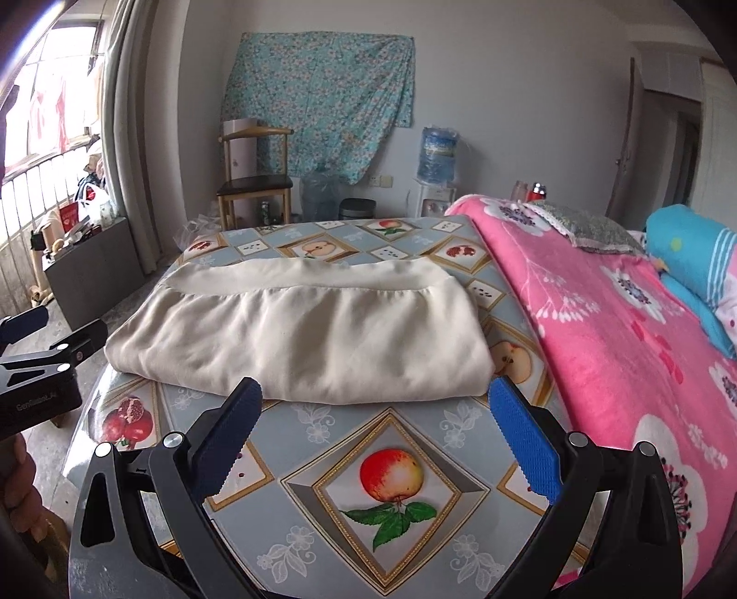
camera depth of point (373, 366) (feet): 0.9
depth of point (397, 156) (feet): 6.0
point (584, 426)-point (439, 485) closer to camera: point (439, 485)
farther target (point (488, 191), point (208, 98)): point (488, 191)
